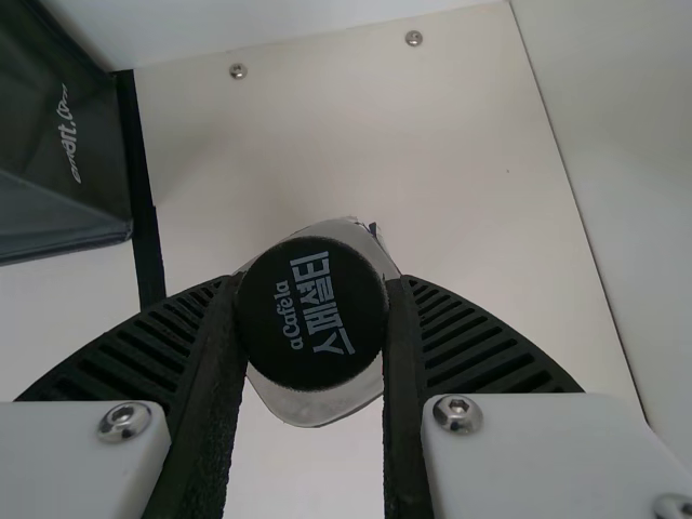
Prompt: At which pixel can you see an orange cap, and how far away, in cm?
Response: I don't see the orange cap anywhere in the frame.

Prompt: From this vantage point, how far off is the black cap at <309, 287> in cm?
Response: I'd say 10.2 centimetres.

